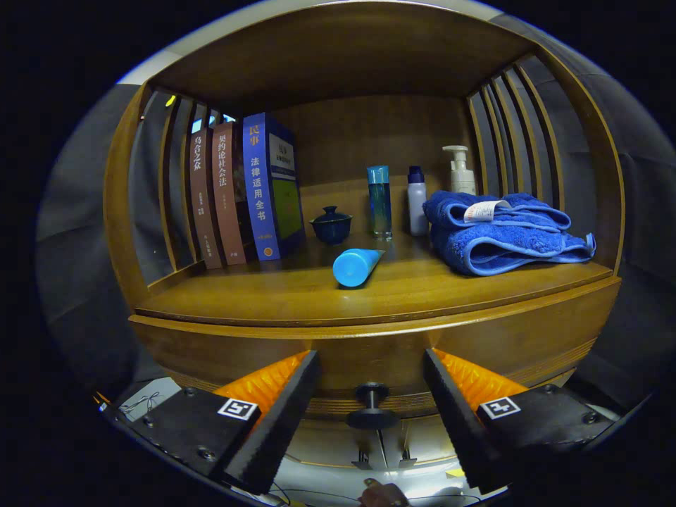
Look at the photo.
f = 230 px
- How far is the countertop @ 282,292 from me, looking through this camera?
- 0.208 m.
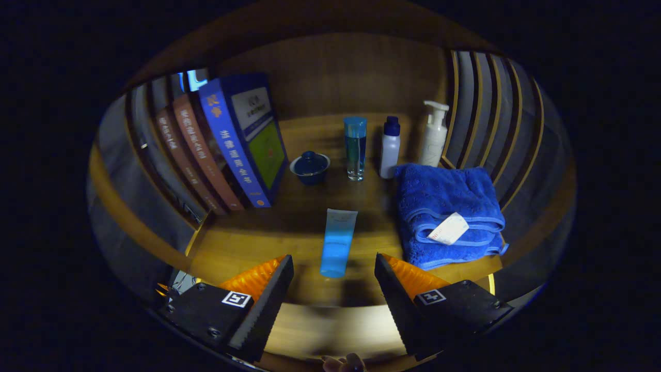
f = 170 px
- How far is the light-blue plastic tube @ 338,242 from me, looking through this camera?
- 0.188 m.
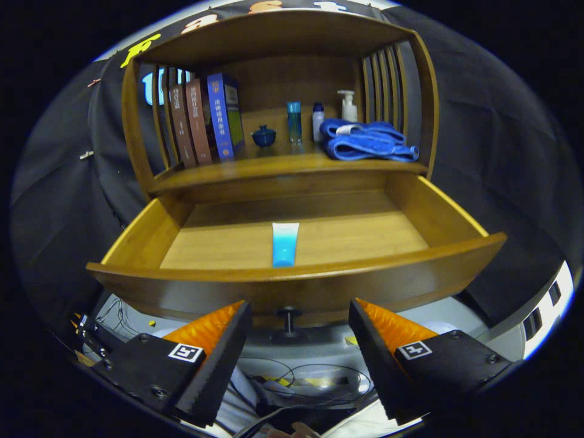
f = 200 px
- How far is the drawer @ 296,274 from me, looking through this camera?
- 0.142 m.
